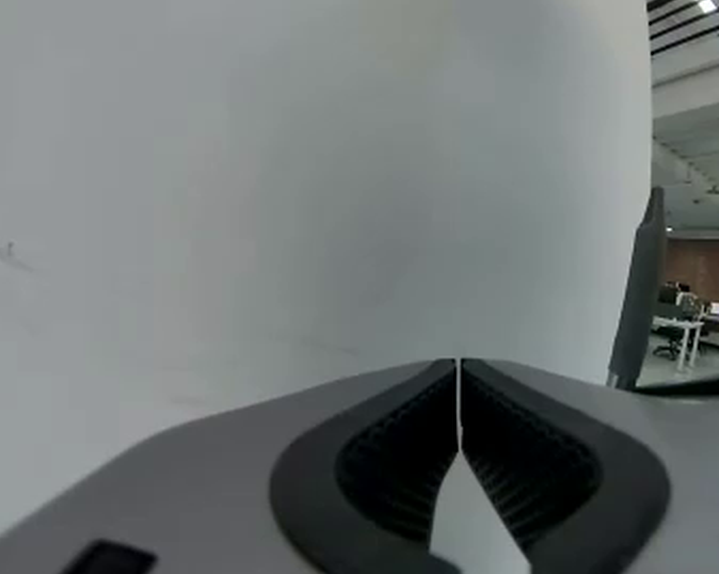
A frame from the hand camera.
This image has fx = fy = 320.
camera depth of the surface at x=700, y=363	374.4 cm.
the surface at x=199, y=355 vs the surface at x=666, y=1 farther	The surface at x=666, y=1.
the surface at x=184, y=220 observed depth	26.5 cm.
the surface at x=702, y=269 z-depth	429.2 cm.
more distant: the surface at x=564, y=235 or the surface at x=274, y=233	The surface at x=564, y=235.
